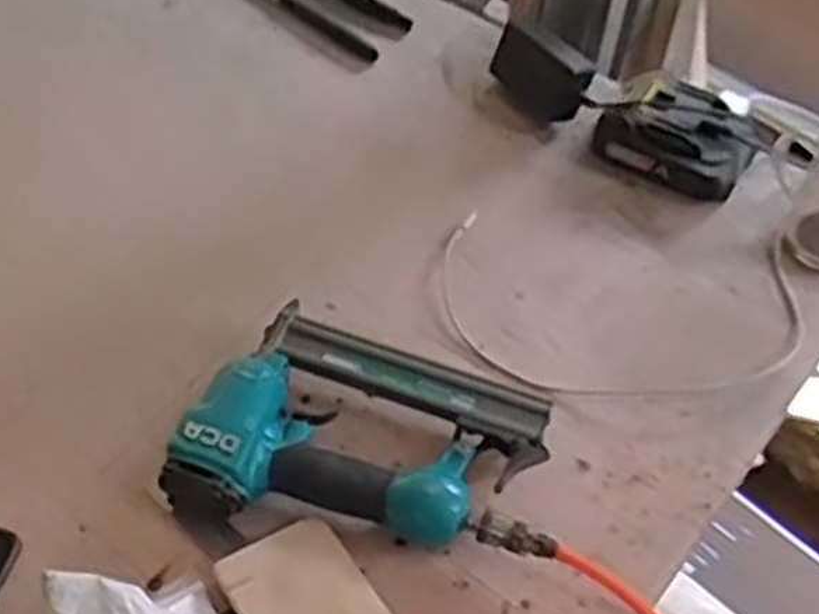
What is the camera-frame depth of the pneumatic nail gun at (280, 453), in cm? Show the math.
Edge pixels: (181, 415), (547, 458)
Actual size across the line of sight ≈ 25.1 cm
Apparent size = √((547 - 181)² + (458 - 415)²) = 369 px
Focal length ≈ 1050 px
Distance from the camera = focal length × actual size / apparent size = 1050 × 25.1 / 369 = 71.4 cm
